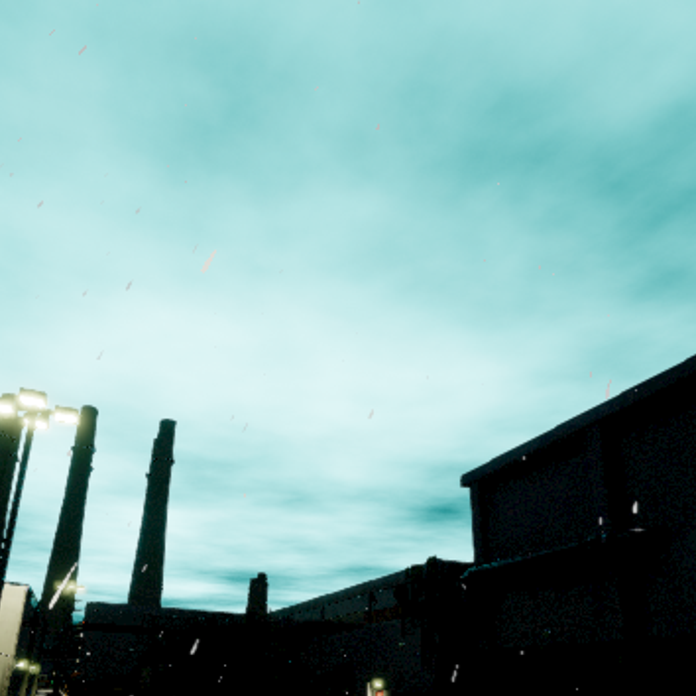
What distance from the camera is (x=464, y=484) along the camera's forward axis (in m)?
40.0

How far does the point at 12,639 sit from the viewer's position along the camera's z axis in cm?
1603

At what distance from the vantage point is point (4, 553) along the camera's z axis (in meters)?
15.5

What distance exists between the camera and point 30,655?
22.3 meters

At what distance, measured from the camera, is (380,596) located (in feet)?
158
